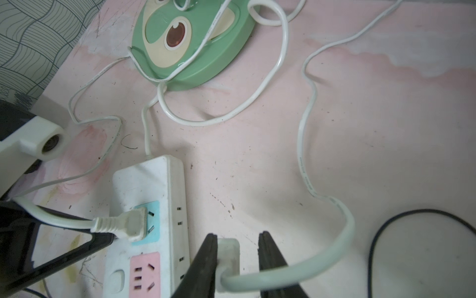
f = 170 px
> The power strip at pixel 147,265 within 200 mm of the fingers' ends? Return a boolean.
True
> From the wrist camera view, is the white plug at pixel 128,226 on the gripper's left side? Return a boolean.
True
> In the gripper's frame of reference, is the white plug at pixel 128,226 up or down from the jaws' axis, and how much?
38 mm down.
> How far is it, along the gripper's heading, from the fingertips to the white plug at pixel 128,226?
Approximately 41 mm.
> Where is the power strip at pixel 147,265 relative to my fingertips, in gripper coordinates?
79 mm left, 67 mm down, 26 mm forward.
